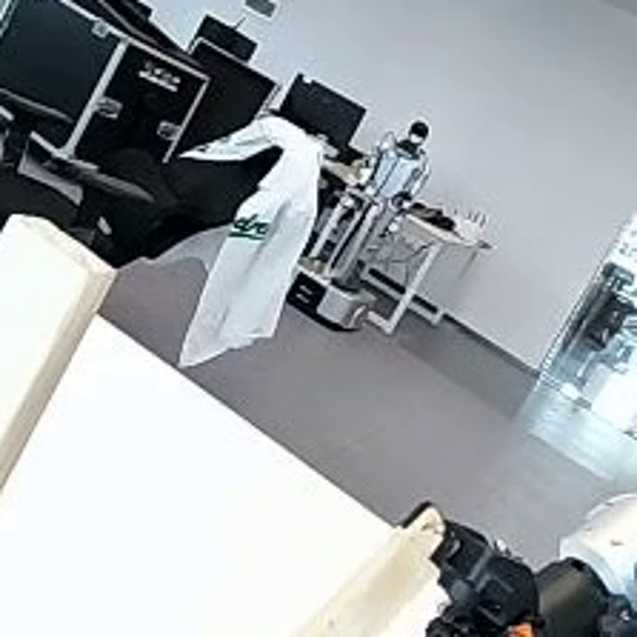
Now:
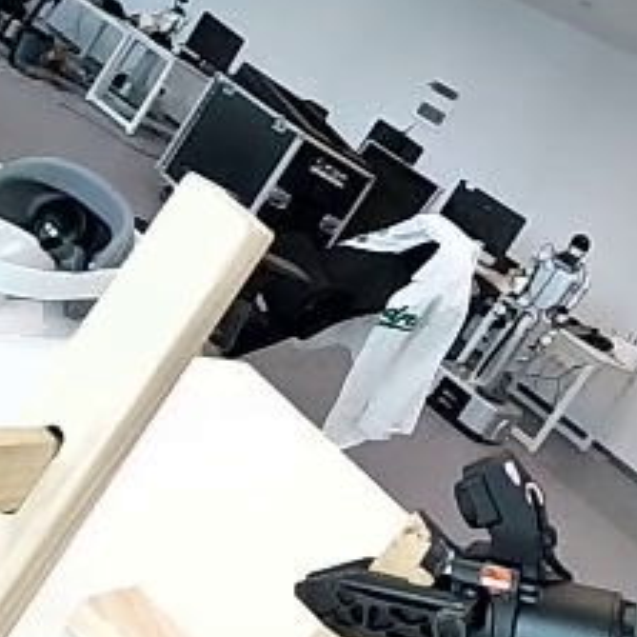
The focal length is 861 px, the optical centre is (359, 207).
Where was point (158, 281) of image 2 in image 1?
out of view
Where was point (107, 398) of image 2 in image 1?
out of view
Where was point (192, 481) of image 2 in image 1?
[57, 459]
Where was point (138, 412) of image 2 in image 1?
out of view
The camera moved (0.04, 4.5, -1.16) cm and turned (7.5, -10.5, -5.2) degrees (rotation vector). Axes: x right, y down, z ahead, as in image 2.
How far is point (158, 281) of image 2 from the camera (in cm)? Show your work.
Same point in image 1: out of view, so can't triangulate
Depth by eye ≈ 29.3 cm
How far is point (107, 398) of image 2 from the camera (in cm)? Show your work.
Same point in image 1: out of view, so can't triangulate
Depth by eye ≈ 28.2 cm
